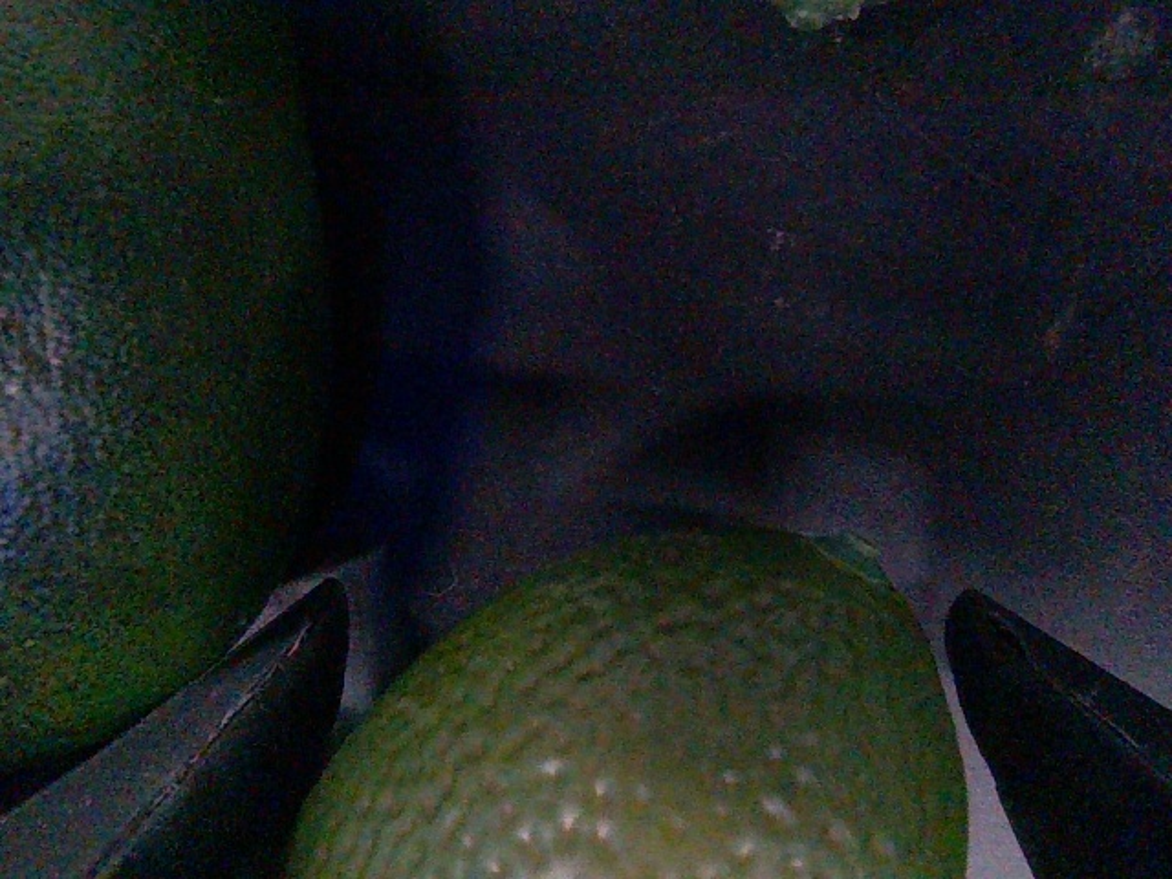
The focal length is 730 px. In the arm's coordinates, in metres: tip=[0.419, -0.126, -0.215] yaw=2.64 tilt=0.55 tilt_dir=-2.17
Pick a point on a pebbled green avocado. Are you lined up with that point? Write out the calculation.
Pebbled green avocado: pixel (641, 715)
Spot straight below the gripper: (643, 611)
Error right in the picture ≈ -0.007 m
Error up in the picture ≈ 0.000 m
Picture right, in the arm's axes = (cos(yaw), sin(yaw)) = (cos(2.64), sin(2.64)) = (-0.877, 0.481)
Picture up, in the arm's axes = (-sin(yaw), cos(yaw)) = (-0.481, -0.877)
Move = error right × picture right + error up × picture up = -0.007 × (-0.877, 0.481) + 0.000 × (-0.481, -0.877) = (0.006, -0.003) m
Target = tip + move = (0.419, -0.126) + (0.006, -0.003) = (0.425, -0.129) m
Length of the move = √(0.006² + (-0.003)²) = 0.007 m
Lined up (within 0.02 m)? 0.007 < 0.02, so yes
